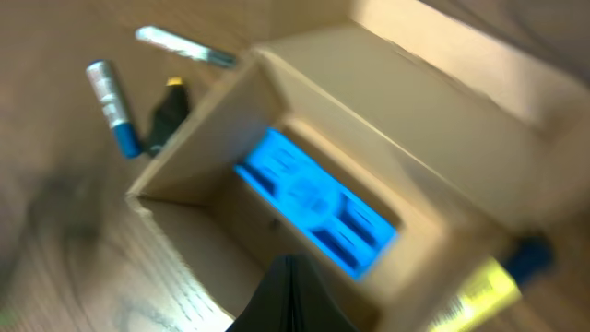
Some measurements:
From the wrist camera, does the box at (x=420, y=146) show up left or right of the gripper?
Right.
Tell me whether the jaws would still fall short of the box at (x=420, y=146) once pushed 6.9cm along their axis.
Yes.
